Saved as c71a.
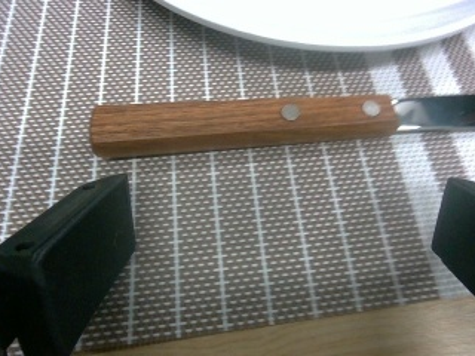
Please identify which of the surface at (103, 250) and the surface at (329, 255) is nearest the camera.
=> the surface at (103, 250)
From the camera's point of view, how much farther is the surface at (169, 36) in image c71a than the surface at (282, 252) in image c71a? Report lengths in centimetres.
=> 3.3 cm
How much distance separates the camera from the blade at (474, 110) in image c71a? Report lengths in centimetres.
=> 11.0 cm
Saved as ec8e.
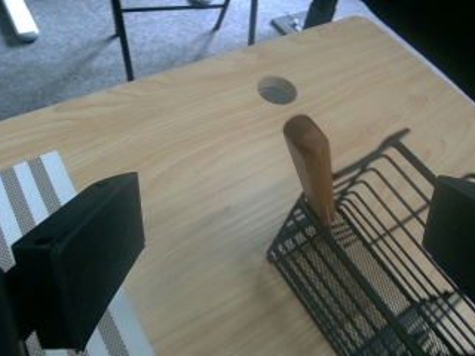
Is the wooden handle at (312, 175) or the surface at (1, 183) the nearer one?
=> the wooden handle at (312, 175)
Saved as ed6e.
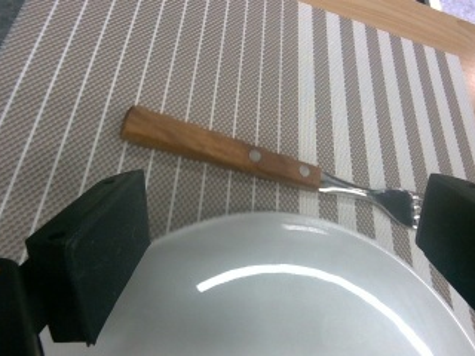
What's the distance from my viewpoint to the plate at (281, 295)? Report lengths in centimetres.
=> 13.8 cm
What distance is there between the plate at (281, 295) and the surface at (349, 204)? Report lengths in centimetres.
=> 6.7 cm
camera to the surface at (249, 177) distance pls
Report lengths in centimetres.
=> 16.4 cm
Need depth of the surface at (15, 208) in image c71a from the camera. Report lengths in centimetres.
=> 10.2 cm
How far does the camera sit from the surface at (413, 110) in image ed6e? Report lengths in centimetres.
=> 22.0 cm
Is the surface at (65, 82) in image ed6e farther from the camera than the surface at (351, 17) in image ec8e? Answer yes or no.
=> no
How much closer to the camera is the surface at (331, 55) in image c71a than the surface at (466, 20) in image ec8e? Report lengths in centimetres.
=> 94.9 cm
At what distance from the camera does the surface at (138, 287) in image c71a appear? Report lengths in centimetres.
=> 9.3 cm
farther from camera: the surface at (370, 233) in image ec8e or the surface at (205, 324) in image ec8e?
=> the surface at (370, 233) in image ec8e
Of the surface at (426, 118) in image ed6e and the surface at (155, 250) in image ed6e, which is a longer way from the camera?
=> the surface at (426, 118) in image ed6e
